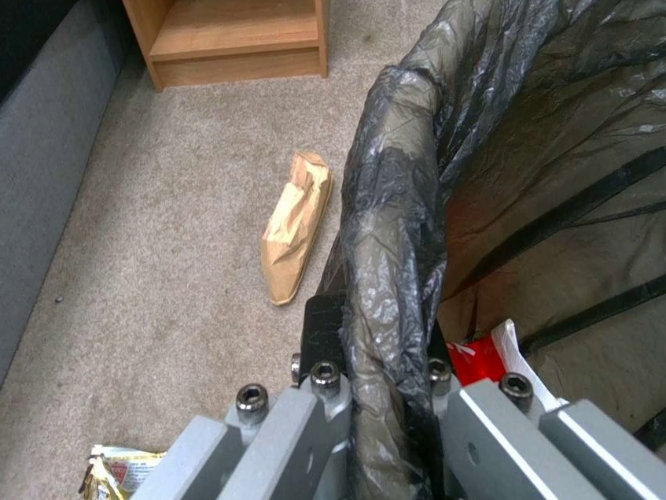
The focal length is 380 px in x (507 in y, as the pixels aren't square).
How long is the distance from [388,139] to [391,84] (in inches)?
0.94

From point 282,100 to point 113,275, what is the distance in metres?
0.414

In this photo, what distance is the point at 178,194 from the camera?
2.309 ft

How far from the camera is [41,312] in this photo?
0.597m

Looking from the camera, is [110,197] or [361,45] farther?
[361,45]

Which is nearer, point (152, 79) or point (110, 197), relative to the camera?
point (110, 197)

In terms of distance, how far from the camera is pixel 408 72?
5.98 inches

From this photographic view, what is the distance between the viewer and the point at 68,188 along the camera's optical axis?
2.287 ft

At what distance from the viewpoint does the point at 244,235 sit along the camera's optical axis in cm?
64.8

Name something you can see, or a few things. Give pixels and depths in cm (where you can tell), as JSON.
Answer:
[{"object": "tan paper scrap", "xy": [296, 224], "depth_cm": 57.4}, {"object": "yellow wrapper", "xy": [116, 475], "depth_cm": 44.1}, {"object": "red-and-white wrapper", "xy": [483, 357]}]

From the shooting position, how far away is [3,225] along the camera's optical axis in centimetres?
54.8

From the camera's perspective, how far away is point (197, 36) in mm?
859

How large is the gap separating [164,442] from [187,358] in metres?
0.089

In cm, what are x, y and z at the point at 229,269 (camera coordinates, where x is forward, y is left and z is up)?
(61.6, 16.4, -2.3)

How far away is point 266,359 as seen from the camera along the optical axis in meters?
0.538

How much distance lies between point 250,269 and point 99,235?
28.5 centimetres

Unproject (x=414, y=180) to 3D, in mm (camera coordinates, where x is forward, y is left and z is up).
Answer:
(127, -27, 17)

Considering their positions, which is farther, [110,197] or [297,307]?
[110,197]
